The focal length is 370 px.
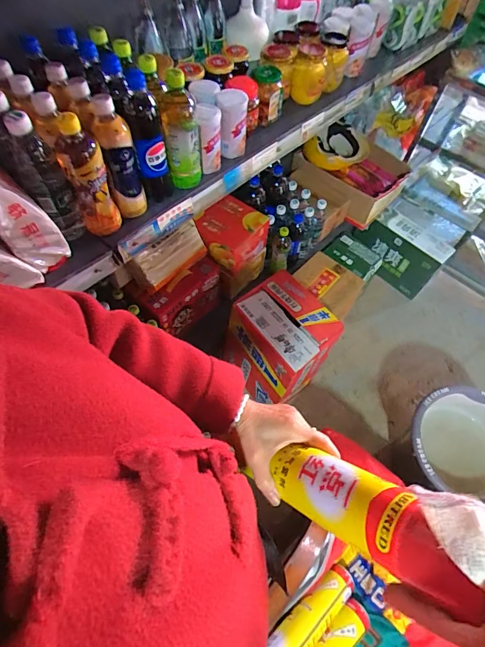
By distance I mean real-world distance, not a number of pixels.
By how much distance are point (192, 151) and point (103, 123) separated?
0.555 ft

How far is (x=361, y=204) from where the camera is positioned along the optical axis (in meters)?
1.419

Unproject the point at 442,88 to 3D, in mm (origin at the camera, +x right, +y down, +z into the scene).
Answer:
(721, -850, 1342)

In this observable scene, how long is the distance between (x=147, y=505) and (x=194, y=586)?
5.5 centimetres

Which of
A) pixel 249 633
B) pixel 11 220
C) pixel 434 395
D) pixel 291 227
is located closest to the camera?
pixel 249 633

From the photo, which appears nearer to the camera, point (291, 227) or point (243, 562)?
point (243, 562)

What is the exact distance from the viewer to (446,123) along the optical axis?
5.683 feet

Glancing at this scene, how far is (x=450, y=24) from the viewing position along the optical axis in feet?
4.183

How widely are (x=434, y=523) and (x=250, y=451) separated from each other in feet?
0.637

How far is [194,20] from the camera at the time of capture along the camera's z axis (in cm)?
78.4

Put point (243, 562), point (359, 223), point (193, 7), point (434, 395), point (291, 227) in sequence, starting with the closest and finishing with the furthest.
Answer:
point (243, 562), point (193, 7), point (434, 395), point (291, 227), point (359, 223)

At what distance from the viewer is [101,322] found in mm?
379

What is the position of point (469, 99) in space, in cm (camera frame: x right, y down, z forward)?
(102.6, -101.3, 167.6)

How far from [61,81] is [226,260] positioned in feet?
2.061

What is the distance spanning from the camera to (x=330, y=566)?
786 millimetres

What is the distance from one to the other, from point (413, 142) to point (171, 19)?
1.090 m

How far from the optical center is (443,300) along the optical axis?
1740 mm

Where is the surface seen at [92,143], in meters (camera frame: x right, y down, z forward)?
(-0.234, -0.280, 0.579)

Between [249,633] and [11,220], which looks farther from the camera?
[11,220]

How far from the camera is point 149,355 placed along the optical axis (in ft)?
1.313

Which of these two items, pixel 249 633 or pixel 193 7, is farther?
pixel 193 7

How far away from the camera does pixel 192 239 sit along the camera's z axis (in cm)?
114.6

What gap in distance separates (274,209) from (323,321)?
0.436 m
